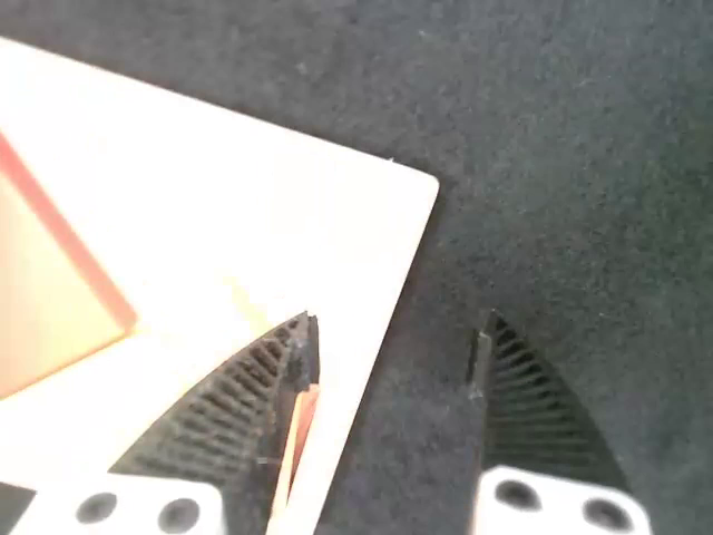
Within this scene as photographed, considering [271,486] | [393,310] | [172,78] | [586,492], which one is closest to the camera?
[586,492]

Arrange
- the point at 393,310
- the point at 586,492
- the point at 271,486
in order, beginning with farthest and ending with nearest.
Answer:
the point at 393,310 → the point at 271,486 → the point at 586,492

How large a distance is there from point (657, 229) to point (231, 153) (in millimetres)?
110

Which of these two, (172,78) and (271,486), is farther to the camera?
(172,78)

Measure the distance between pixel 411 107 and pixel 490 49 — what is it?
22 mm

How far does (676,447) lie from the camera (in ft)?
0.505

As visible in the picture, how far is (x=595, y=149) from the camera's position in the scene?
0.405 ft

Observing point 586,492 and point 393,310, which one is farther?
point 393,310

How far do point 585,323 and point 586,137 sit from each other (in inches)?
1.99

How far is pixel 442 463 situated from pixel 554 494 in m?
0.085

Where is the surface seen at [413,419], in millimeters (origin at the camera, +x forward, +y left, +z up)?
(150, -19, -47)

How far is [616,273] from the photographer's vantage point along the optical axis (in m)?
0.134

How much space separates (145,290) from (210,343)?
2.3cm

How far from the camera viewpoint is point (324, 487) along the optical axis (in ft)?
0.524

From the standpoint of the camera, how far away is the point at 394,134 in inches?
4.81

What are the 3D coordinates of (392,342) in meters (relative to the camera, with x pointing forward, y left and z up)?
(0.142, -0.012, -0.023)

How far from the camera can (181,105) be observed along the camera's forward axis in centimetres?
12.0

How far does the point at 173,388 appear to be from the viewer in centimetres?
14.7

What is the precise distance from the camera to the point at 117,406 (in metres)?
0.149

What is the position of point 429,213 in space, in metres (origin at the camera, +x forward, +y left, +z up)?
(0.129, -0.020, 0.012)

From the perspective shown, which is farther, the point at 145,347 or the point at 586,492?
the point at 145,347

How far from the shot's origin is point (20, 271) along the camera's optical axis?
13.0cm

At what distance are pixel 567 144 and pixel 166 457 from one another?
0.110 metres
